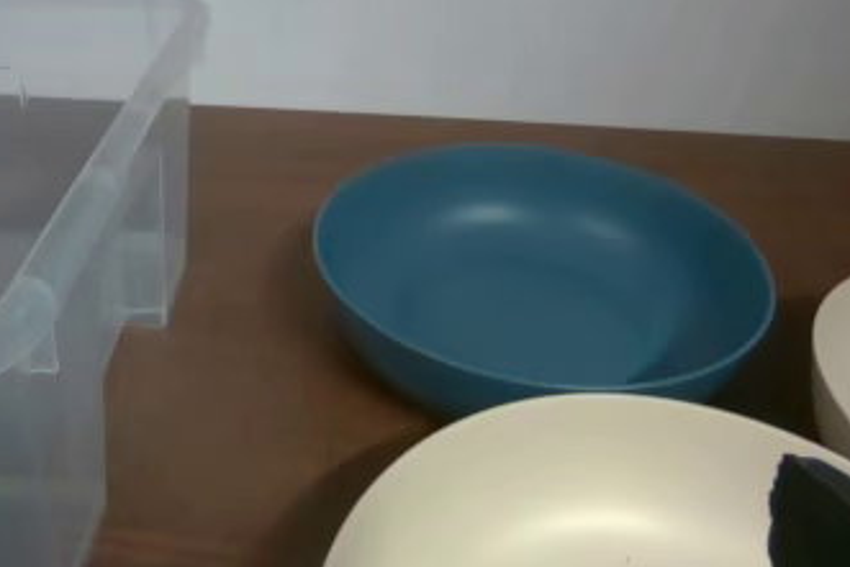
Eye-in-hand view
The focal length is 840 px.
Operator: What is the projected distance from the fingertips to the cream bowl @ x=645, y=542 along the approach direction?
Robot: Roughly 0.136 m.
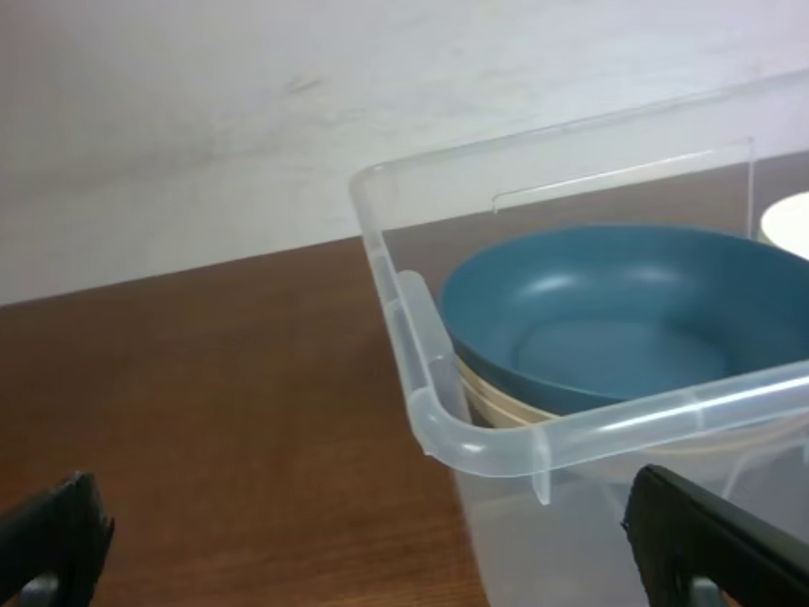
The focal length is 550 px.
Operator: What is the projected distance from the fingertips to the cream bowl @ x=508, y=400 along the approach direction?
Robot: Roughly 0.141 m.
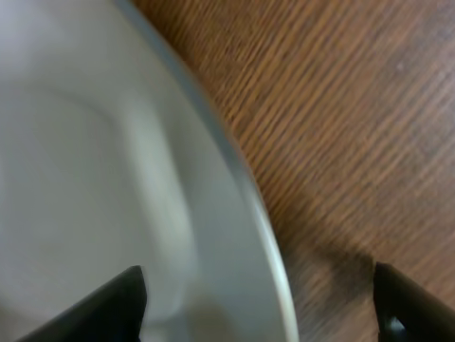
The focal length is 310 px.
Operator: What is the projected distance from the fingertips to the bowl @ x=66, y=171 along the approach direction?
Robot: Roughly 0.026 m.
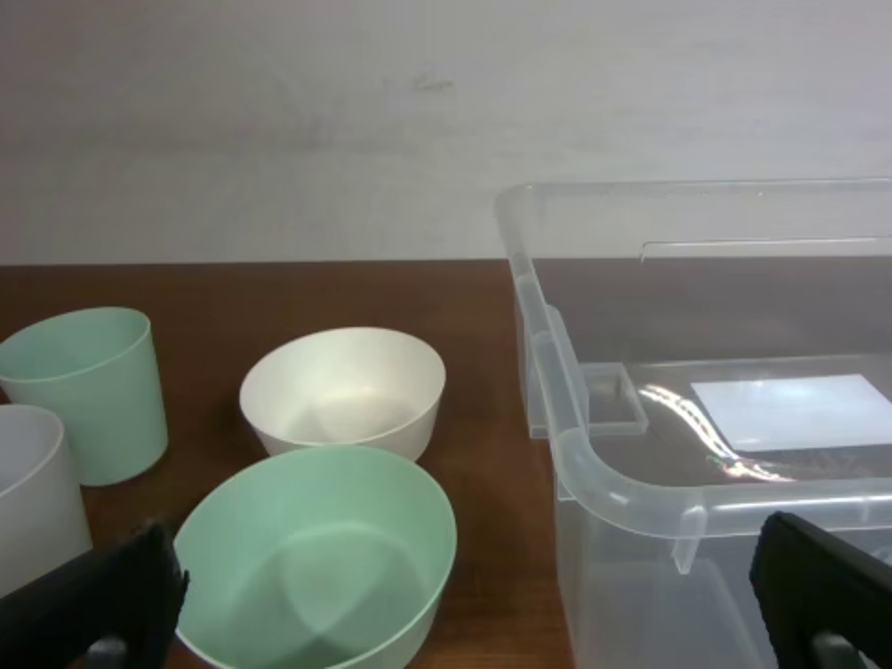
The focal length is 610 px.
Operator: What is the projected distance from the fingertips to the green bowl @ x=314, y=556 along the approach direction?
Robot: Roughly 0.149 m.
